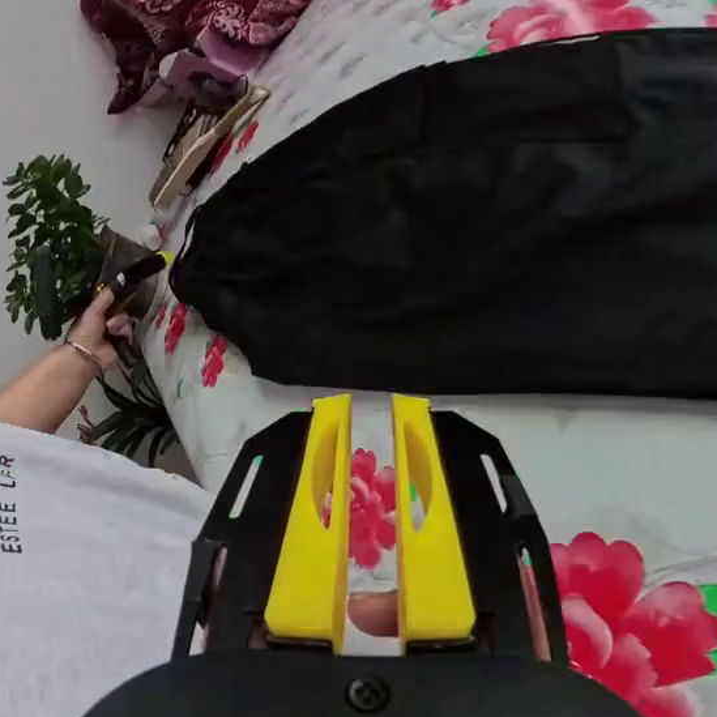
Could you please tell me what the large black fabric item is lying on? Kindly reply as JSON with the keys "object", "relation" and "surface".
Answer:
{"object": "large black fabric item", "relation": "on", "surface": "white sheet with a floral pattern"}
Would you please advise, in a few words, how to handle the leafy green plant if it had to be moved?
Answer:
Hold its pot, not the leaves.
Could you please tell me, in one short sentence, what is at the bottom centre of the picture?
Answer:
It is a black gripper with two yellow fingertips.
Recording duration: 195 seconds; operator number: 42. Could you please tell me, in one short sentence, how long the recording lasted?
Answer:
The recording lasted 195 seconds.
Which one is deeper in the image, the point at (x=329, y=158) or the point at pixel (x=573, y=214)?
Answer:
the point at (x=329, y=158)
